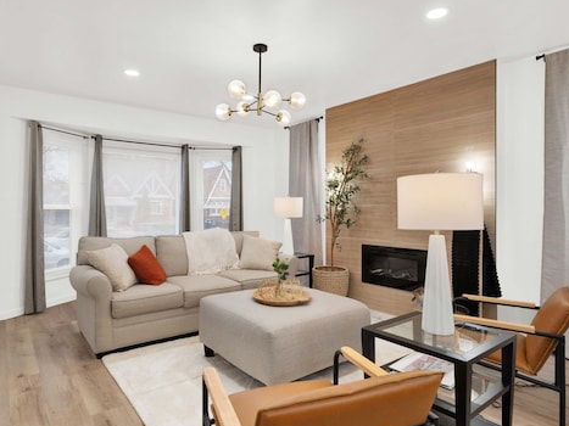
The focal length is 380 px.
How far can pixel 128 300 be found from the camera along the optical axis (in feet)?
10.1

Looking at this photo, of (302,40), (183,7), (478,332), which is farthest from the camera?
(302,40)

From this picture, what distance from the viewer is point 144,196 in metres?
5.75

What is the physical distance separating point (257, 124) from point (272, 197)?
124 centimetres

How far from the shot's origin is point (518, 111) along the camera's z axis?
3.53 meters

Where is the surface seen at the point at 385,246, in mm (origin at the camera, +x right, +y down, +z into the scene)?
(1183, 398, 4446)

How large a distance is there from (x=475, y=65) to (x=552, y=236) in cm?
173

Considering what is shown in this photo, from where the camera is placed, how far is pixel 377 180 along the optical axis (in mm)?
4563

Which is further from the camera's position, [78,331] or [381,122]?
[381,122]

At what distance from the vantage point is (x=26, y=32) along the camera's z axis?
115 inches

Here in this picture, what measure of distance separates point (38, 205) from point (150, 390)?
2.94 metres

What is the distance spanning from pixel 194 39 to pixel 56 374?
2.81 m

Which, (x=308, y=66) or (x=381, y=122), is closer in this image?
(x=308, y=66)

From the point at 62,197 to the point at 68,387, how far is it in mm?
3165

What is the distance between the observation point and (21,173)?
13.8ft

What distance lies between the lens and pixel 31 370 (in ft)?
8.99

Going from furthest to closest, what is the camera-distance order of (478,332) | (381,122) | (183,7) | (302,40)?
(381,122), (302,40), (183,7), (478,332)

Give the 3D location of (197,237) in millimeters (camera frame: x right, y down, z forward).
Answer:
(-1018, 296, 4372)

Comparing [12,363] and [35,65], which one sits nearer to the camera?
[12,363]

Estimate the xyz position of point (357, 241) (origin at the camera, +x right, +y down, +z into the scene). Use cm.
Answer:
(93, 37, 481)

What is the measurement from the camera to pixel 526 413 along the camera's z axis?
7.40 ft

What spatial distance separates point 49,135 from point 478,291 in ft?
16.9

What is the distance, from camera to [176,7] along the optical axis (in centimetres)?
262
